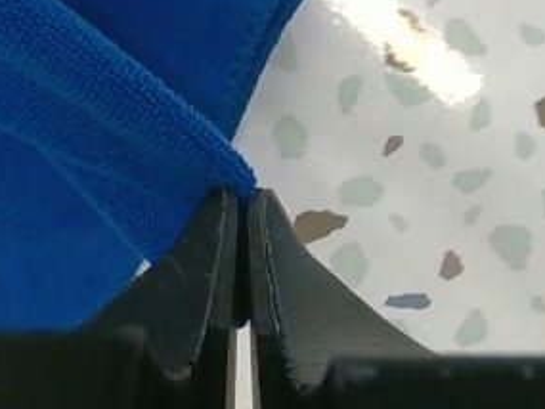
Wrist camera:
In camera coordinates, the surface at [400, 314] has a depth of twenty-eight centimetres.
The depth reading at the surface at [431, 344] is twenty-nine centimetres.
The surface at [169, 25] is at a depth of twenty-three centimetres.
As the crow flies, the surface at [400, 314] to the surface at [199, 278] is twenty centimetres.
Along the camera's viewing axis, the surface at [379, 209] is twenty-seven centimetres out.
